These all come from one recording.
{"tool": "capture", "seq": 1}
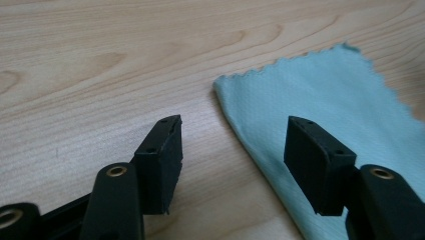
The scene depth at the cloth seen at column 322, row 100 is 0.14 meters.
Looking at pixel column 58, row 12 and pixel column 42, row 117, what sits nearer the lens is pixel column 42, row 117.
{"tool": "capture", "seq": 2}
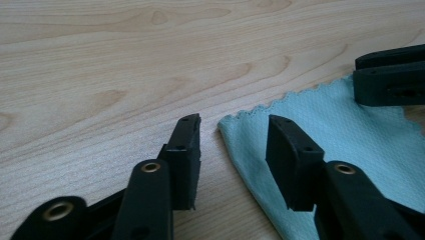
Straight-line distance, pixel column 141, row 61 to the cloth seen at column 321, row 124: 0.11 meters.
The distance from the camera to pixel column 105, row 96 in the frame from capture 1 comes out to 0.11 meters.
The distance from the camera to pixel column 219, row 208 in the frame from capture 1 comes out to 0.10 meters.
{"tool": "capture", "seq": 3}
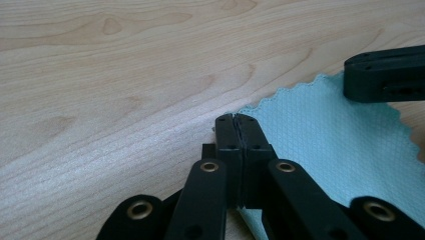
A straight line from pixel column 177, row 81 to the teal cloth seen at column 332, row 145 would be 0.10 meters long.
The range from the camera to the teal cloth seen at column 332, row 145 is 0.12 meters.
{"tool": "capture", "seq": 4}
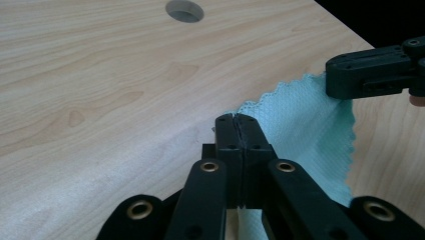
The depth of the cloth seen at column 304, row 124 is 0.13 meters.
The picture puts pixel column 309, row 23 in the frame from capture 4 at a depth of 0.35 meters.
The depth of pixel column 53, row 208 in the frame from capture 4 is 0.14 meters.
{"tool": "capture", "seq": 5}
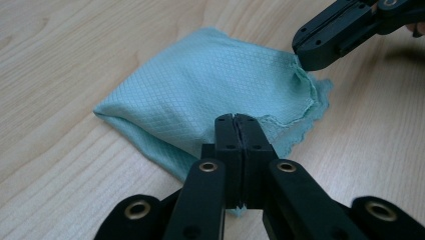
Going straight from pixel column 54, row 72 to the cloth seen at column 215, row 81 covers 0.13 meters.
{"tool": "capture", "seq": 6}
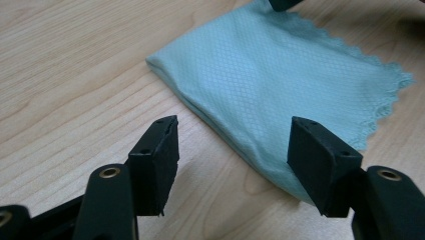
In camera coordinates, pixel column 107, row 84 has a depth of 0.14 meters.
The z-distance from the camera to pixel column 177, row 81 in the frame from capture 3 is 0.13 meters.
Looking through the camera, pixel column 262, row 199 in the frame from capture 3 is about 0.08 meters away.
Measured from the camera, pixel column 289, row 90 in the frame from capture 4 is 0.13 meters away.
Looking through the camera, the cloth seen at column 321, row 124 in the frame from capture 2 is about 0.13 meters away.
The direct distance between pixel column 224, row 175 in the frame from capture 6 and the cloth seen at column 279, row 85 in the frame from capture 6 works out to 0.07 meters.
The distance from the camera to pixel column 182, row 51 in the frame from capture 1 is 0.14 meters.
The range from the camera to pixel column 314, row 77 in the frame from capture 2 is 0.16 meters.
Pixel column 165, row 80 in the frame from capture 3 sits 0.13 meters from the camera.
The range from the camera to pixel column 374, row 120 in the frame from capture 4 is 0.26 meters.
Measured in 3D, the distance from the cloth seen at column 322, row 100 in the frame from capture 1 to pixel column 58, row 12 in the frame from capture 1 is 0.17 meters.
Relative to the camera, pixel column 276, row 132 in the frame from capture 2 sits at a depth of 0.08 meters.
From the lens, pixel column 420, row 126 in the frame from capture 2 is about 0.15 meters away.
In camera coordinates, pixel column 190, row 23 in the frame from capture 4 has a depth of 0.27 meters.
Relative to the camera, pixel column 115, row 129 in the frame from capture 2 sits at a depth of 0.11 meters.
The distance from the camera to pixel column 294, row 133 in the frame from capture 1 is 0.09 meters.
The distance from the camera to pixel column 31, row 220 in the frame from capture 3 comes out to 0.09 meters.
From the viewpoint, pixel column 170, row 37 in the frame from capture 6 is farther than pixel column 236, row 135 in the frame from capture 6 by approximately 0.05 meters.
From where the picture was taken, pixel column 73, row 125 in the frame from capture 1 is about 0.10 meters away.
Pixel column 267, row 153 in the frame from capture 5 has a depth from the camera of 0.07 meters.
